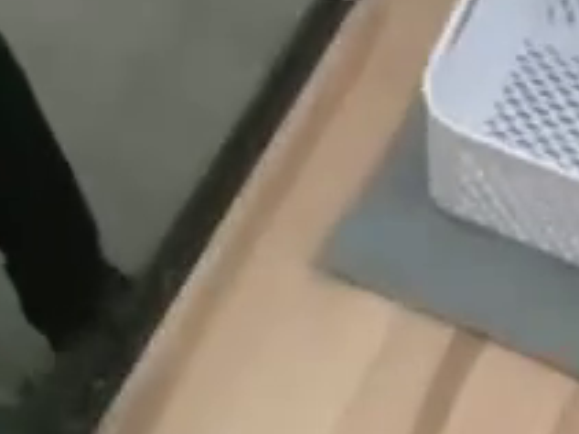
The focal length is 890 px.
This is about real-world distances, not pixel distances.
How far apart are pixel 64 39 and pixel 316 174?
45.86 inches

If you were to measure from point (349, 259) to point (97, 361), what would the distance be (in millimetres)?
128

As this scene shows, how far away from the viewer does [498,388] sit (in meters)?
0.397

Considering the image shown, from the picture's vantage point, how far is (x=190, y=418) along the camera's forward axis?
1.306 feet

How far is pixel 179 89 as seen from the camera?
1.467 m

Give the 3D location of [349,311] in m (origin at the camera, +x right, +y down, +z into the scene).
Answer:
(0.029, 0.045, 0.419)

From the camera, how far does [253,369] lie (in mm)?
407

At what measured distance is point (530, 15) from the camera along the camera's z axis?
0.472 m

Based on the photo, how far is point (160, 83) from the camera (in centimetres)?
147.4

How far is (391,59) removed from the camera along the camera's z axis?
1.594 feet

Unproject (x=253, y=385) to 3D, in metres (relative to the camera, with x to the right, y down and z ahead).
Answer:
(-0.016, 0.078, 0.404)

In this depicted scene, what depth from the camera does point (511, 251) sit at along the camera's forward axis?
424 millimetres

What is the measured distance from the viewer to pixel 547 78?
470 mm

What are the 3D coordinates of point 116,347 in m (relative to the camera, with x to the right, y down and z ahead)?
(-0.081, 0.062, 0.415)

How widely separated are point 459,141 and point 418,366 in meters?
0.106
